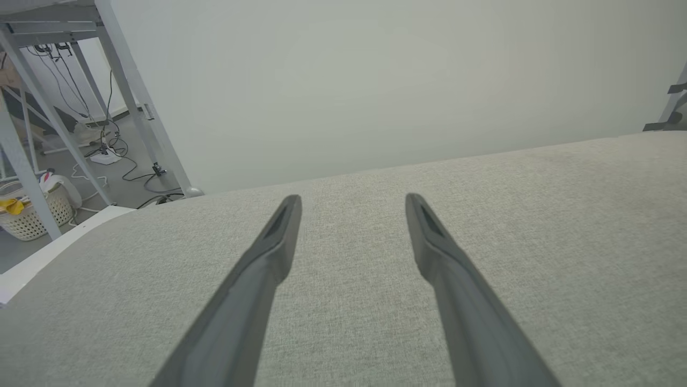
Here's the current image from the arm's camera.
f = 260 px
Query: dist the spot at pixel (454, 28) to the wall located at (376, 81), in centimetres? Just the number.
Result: 15.9
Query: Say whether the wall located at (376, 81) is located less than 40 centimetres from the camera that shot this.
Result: No
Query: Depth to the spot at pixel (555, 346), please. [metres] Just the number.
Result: 0.150
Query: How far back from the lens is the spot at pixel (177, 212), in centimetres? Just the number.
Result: 33.8
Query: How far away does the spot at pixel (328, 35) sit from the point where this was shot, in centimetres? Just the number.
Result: 43.6
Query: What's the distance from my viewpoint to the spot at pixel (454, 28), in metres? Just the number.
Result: 0.450
